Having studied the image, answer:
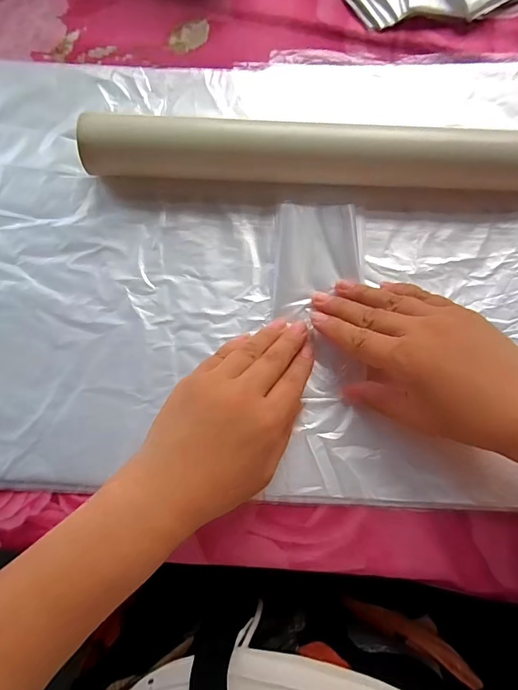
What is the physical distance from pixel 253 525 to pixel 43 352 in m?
0.184

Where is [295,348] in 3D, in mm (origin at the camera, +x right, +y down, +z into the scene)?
(24, 2, 285)

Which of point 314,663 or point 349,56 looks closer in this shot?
point 314,663

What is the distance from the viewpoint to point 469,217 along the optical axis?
311mm

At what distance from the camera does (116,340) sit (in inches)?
11.92

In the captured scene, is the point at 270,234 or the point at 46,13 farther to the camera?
the point at 46,13

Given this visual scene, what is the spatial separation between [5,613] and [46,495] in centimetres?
8.6

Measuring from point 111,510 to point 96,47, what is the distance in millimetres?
336

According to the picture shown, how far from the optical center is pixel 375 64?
33.1cm

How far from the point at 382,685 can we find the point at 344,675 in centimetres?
2.7

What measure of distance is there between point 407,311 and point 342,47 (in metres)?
0.221

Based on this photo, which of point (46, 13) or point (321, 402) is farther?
point (46, 13)

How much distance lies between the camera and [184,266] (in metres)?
0.311

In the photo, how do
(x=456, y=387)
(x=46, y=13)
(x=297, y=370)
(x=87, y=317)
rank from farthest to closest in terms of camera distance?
(x=46, y=13) → (x=87, y=317) → (x=297, y=370) → (x=456, y=387)

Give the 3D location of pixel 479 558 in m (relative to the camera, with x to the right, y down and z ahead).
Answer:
(0.142, 0.138, 0.279)

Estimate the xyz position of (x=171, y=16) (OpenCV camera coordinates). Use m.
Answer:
(-0.068, -0.255, 0.341)

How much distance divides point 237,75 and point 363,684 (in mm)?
440

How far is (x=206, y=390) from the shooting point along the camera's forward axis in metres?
0.242

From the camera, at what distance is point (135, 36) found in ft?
1.111

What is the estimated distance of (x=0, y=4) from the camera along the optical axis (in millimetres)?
342

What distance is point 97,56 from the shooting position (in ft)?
1.100

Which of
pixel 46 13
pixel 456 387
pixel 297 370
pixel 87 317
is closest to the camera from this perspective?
pixel 456 387

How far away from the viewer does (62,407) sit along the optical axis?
0.297 m
